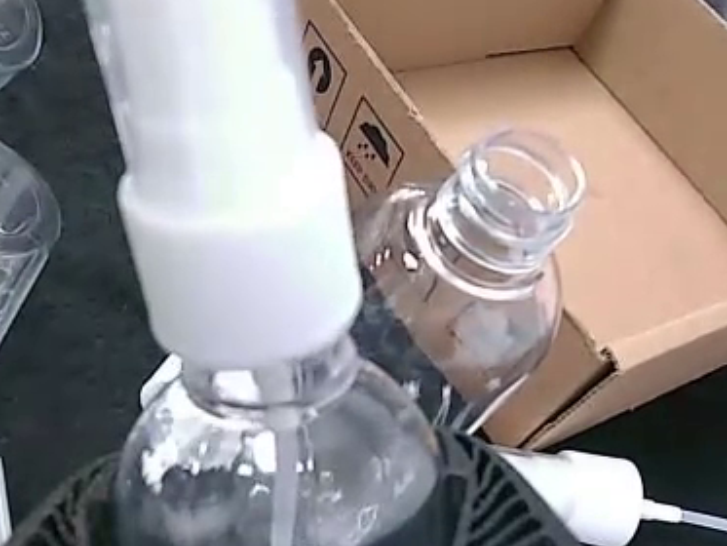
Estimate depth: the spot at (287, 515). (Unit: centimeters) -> 9.7 cm
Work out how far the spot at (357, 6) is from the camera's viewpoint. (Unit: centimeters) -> 28.9 cm
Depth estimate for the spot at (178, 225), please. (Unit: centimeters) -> 7.9 cm
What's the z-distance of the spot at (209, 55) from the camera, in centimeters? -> 7.4 cm
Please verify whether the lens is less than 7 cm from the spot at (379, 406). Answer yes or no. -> no
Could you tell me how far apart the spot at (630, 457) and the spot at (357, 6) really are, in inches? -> 6.4 in
